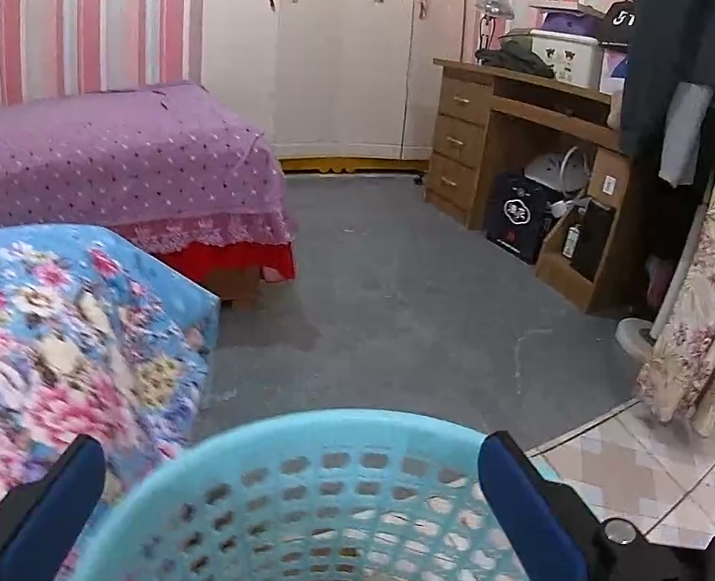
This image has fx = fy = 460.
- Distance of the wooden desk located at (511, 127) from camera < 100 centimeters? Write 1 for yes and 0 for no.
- 0
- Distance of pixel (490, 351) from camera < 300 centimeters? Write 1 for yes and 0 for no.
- 1
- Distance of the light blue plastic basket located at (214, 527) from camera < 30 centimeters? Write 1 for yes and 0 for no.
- 1
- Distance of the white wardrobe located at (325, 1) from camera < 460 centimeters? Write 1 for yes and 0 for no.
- 1
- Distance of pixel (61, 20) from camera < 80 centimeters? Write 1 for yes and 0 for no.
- 0
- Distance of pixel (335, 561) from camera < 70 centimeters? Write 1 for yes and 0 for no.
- 1
